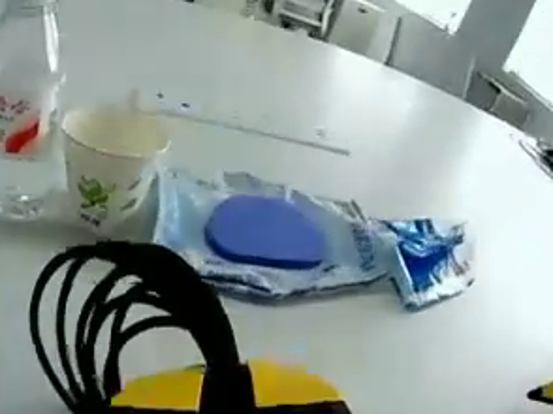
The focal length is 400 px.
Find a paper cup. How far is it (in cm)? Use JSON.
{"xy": [113, 185], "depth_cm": 24.9}
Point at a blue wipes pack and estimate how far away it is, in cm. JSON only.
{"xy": [264, 239], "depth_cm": 32.1}
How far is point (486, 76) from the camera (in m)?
2.01
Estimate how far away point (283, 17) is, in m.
3.10
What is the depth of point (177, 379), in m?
0.10
